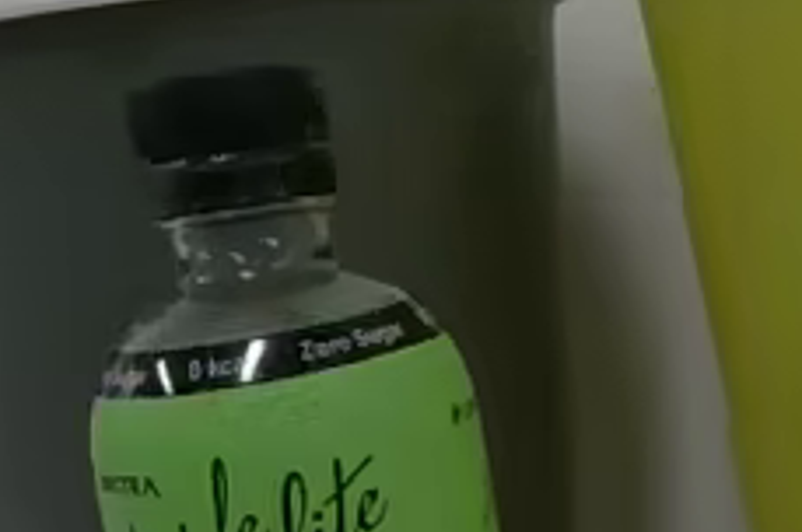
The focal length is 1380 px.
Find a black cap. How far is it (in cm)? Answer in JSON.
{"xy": [232, 138], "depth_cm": 20.6}
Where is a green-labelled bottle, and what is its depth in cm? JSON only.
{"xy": [299, 512], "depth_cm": 20.1}
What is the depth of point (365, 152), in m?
0.28
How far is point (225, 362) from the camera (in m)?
0.20
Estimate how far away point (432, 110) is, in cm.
29.5
